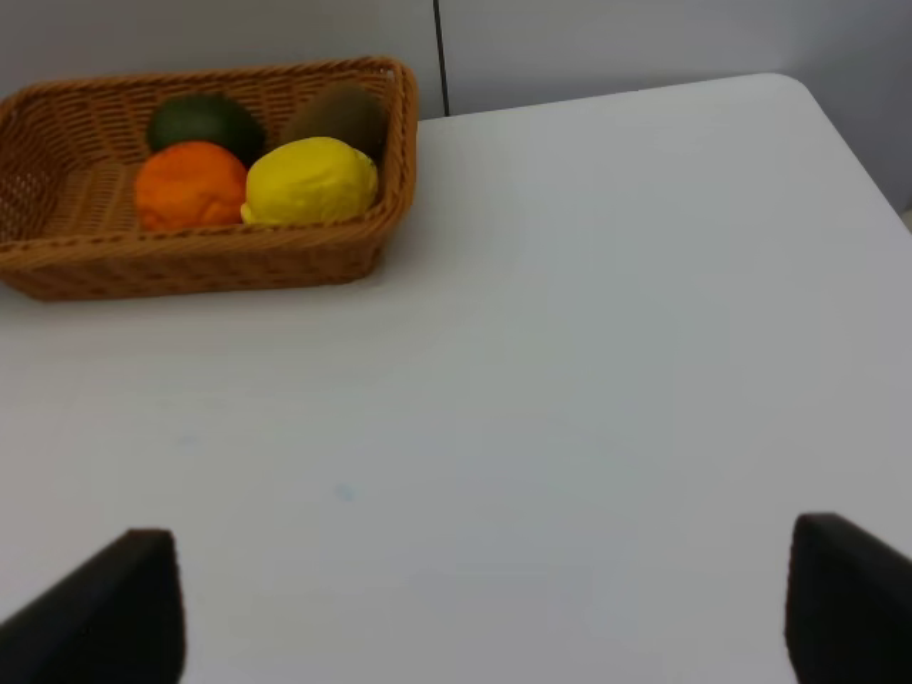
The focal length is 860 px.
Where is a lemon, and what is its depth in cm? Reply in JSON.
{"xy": [315, 178], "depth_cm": 52.1}
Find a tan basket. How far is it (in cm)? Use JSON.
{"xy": [74, 242], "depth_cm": 50.4}
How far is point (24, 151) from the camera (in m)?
0.619
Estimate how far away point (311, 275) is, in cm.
54.8
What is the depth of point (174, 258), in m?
0.502
